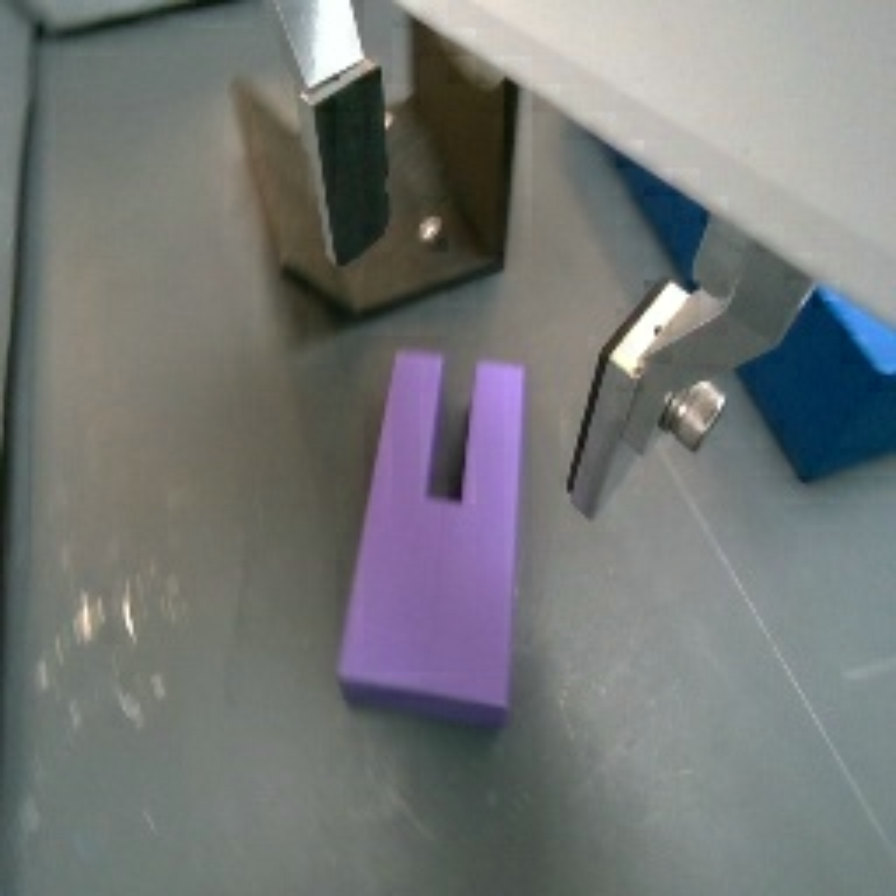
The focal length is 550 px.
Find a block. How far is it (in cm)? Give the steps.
Position in the image: (432, 603)
Opposite edges: (364, 528), (517, 548)
Span in the image = √((517 − 364)² + (548 − 528)²) = 154 px
Real span ≈ 5.2 cm
Distance from the camera = focal length × real span / span in the image = 550 × 5.2 / 154 = 18.6 cm
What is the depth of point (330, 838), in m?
0.163
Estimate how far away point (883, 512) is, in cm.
21.0
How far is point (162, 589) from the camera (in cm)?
19.8
